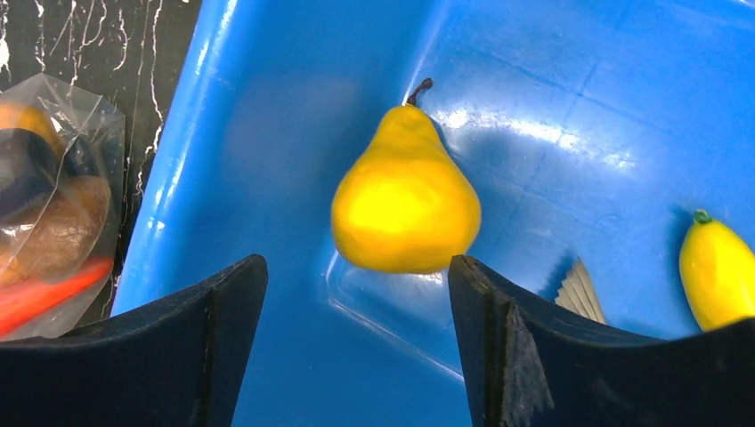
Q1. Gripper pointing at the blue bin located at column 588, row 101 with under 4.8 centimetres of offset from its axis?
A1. no

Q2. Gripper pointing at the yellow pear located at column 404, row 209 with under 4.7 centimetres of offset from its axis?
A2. yes

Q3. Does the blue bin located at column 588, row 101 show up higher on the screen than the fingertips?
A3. yes

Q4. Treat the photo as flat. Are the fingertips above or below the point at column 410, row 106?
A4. below

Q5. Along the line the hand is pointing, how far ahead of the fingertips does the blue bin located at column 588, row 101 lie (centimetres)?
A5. 8.5 centimetres

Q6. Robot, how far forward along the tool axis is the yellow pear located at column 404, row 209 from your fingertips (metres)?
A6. 0.019 metres

